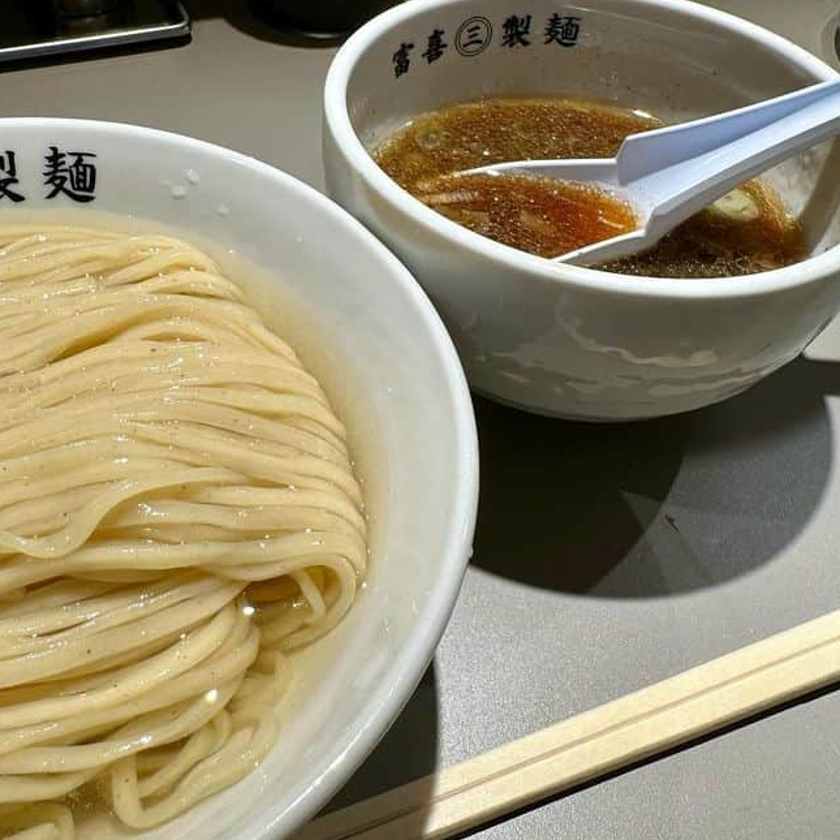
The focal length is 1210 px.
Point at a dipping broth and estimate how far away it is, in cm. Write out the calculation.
Pixel: (563, 202)
Edge pixels: (382, 143), (804, 253)
Span in the image = sqrt((804 - 382)**2 + (253 - 143)**2) = 436 px
Real span ~ 11.0 cm
Depth = focal length * real span / span in the image = 1210 * 11.0 / 436 = 30.5 cm
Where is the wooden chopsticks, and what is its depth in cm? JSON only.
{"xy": [561, 757], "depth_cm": 23.8}
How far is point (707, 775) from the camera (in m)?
0.243
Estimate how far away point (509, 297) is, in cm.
24.6
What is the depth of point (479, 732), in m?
0.249
